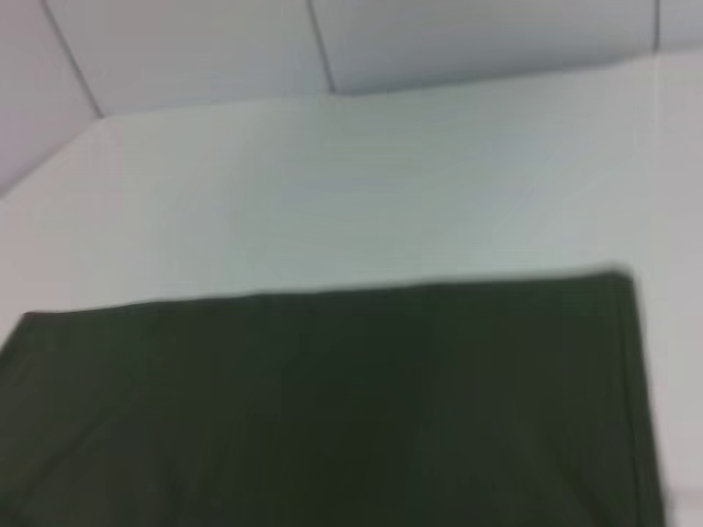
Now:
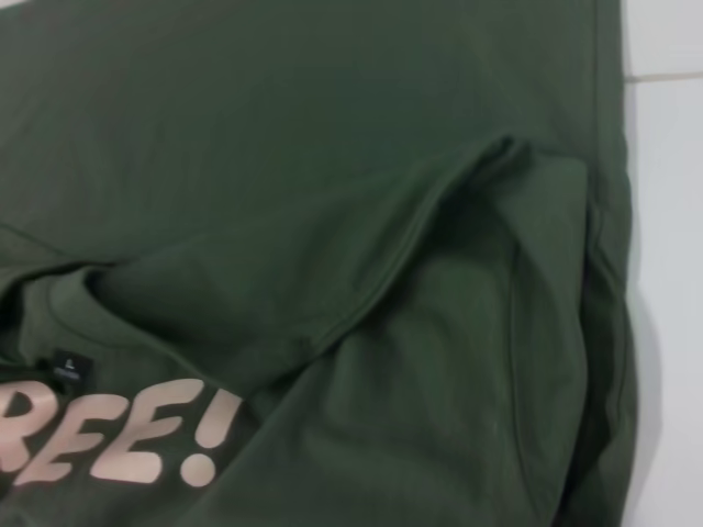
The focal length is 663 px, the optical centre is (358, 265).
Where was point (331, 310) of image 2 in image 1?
out of view
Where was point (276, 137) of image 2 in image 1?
[340, 490]
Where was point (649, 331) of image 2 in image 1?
out of view
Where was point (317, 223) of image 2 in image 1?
out of view
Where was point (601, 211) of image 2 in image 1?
out of view
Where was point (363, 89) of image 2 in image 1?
[427, 452]
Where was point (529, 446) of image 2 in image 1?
out of view
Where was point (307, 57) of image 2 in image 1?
[372, 409]
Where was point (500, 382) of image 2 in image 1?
out of view
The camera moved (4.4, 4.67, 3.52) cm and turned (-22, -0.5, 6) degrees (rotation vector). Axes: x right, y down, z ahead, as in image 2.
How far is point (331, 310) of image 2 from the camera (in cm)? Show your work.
Same point in image 1: out of view, so can't triangulate
Depth by eye ≈ 29.6 cm
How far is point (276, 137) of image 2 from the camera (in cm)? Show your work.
Same point in image 1: (340, 490)
Lens distortion: small
With the camera's turn undone = (340, 490) rotated by (22, 0.5, -6) degrees = (356, 228)
Parallax in y = 228 - 137 = 91 px
Pixels from centre = 228 - 265 = -37 px
Depth = (focal length × move down - pixels from centre × move ahead) / parallax = (663 × 4.67 - (-37) × 3.52) / 91 = (3096.21 - (-130.24)) / 91 = 3226.45 / 91 = 35.5 cm
